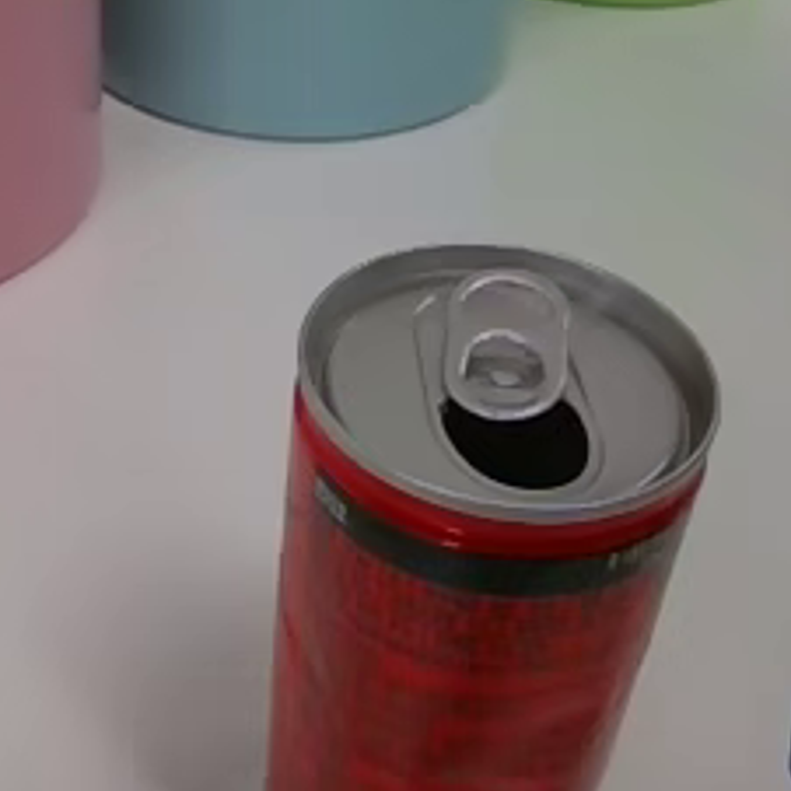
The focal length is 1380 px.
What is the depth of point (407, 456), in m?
0.163
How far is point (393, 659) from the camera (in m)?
0.172
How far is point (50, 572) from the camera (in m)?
0.276
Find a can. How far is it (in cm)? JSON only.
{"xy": [491, 607], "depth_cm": 16.2}
